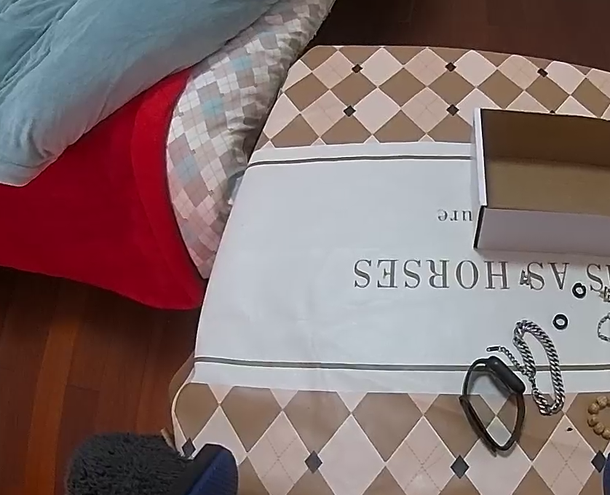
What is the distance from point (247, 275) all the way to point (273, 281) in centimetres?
3.0

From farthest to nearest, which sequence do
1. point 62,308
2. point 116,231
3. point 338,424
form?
point 62,308 → point 116,231 → point 338,424

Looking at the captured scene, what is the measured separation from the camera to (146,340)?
95.5 cm

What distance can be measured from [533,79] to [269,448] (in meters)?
0.52

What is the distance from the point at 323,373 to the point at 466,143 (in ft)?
0.94

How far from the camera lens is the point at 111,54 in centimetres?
47.9

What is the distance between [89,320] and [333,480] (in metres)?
0.89

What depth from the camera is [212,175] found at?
0.53 metres

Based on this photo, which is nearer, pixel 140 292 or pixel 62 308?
pixel 140 292

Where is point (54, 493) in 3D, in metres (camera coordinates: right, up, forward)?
(-0.653, -0.538, 0.843)

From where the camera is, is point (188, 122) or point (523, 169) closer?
point (523, 169)

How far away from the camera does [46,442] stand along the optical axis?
0.91 m

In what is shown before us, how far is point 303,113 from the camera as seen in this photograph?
534mm

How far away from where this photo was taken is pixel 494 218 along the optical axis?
1.132 ft

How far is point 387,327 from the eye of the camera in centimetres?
37.9

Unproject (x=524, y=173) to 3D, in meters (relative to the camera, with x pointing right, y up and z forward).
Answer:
(0.221, 0.083, 0.419)

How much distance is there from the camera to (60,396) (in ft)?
3.12

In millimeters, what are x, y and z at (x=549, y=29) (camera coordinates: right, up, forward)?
(742, 762, 1194)

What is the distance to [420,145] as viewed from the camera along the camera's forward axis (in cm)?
46.8

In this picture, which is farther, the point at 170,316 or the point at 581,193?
the point at 170,316

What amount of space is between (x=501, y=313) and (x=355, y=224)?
164 millimetres

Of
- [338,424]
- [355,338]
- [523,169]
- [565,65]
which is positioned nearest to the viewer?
[338,424]

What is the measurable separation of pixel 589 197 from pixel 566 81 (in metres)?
0.19
